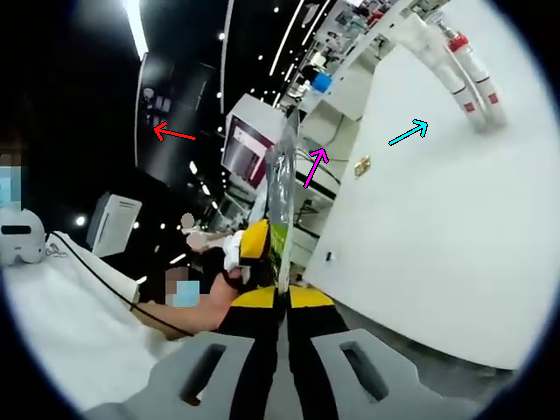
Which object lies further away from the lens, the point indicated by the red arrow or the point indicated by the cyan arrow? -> point indicated by the red arrow
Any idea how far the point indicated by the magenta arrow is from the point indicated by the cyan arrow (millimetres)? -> 3768
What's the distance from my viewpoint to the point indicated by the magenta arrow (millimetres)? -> 3847
